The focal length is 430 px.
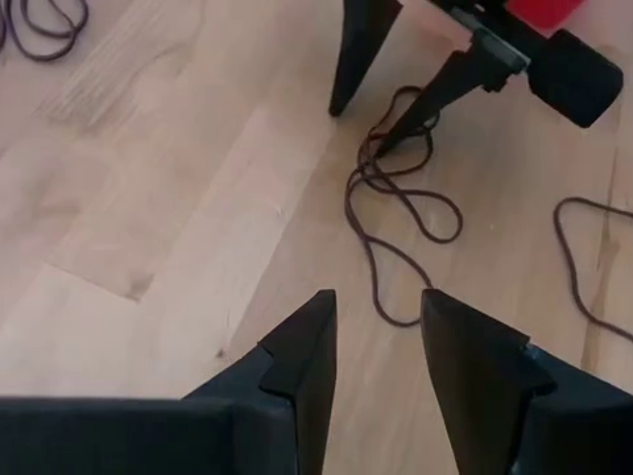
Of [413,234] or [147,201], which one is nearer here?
[147,201]

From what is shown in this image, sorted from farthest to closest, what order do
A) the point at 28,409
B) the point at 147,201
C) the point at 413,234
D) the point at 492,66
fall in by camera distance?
the point at 413,234 → the point at 147,201 → the point at 492,66 → the point at 28,409

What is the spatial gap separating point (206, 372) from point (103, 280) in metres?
0.066

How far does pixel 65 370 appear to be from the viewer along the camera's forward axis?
0.631 ft

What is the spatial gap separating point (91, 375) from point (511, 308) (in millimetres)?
218

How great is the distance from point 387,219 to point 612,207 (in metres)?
0.165

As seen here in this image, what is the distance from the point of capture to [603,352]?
24.2 centimetres

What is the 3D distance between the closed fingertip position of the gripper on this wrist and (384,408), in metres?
0.122

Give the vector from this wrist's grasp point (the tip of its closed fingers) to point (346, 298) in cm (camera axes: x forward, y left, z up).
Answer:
(11.6, 0.0, -1.2)

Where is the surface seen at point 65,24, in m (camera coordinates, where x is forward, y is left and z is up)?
(0.247, 0.141, 0.120)

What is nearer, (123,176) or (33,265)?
(33,265)

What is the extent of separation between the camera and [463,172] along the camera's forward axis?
10.42 inches

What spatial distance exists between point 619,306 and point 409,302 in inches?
5.51

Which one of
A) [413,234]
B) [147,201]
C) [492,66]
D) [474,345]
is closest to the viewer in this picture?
[474,345]

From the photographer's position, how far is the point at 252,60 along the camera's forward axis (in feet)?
0.862

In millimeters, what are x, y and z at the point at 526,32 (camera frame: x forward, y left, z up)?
(199, -101, 99)

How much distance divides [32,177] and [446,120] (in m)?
0.237

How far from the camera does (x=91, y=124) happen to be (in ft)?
0.758

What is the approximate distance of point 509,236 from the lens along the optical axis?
25.6cm

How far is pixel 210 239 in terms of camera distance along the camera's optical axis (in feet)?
0.730

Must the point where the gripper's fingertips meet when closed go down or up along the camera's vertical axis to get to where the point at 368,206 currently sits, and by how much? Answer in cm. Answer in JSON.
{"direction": "up", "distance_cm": 3.8}

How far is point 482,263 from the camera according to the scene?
9.69 inches

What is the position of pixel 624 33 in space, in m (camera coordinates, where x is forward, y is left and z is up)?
(0.339, -0.256, 0.170)

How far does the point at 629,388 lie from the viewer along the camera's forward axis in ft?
0.779

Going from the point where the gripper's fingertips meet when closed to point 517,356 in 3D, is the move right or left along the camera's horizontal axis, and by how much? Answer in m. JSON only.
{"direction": "right", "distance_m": 0.017}

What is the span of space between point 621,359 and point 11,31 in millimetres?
394
